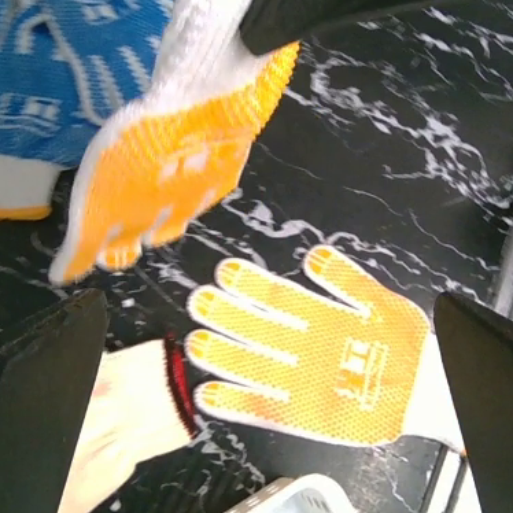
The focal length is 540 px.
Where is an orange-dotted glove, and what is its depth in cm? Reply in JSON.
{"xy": [344, 371], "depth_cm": 40.2}
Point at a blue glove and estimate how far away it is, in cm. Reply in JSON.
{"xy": [18, 126], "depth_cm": 41.4}
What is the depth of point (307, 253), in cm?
42.9
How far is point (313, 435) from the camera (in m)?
0.385
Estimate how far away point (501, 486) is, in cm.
10.6
